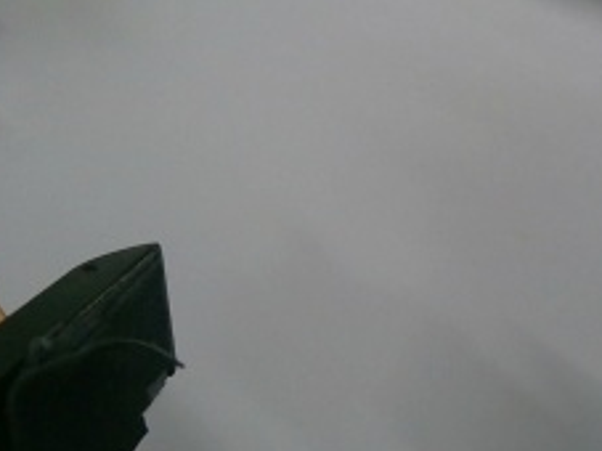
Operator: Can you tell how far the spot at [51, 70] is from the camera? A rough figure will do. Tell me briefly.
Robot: Looks like 241 millimeters.
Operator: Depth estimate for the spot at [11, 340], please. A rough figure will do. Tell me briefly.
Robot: It's roughly 69 millimeters from the lens.
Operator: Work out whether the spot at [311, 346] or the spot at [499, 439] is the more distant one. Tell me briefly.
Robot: The spot at [311, 346] sits farther back.
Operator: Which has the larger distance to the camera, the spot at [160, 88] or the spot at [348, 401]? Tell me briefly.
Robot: The spot at [160, 88] is more distant.
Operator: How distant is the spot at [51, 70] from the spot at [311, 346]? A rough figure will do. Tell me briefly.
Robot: It's about 161 millimeters.
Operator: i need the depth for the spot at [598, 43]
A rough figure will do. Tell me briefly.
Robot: That's 176 millimeters.
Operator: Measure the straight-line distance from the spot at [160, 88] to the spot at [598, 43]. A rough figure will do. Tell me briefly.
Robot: Looks like 153 millimeters.
